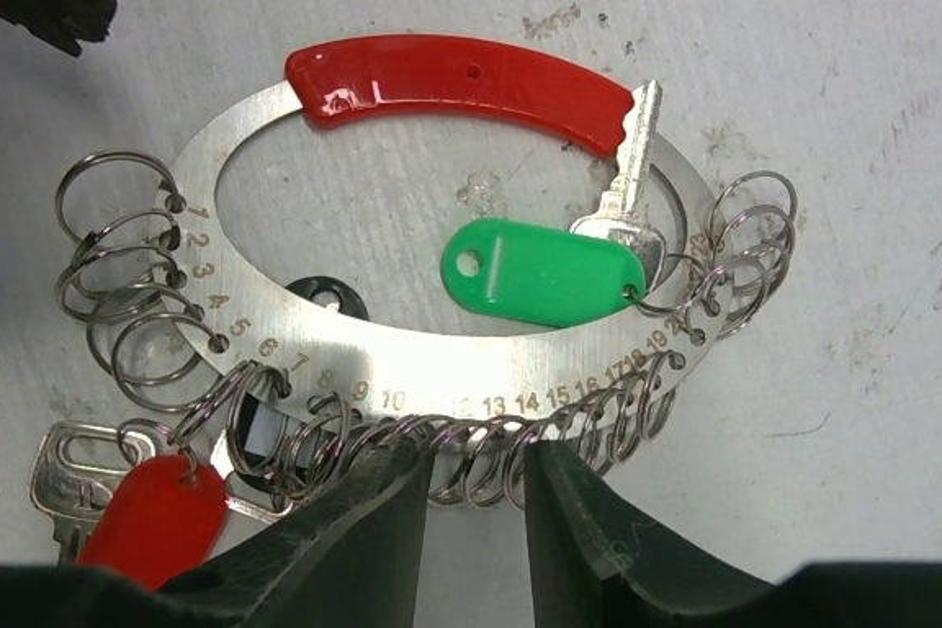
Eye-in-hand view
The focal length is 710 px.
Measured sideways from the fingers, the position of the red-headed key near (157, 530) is 0.07 m to the left.
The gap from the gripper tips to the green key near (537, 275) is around 0.04 m.
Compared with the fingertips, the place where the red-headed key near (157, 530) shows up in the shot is lower.
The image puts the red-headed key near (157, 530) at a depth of 0.15 m.
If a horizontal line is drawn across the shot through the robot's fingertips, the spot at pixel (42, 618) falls below it.
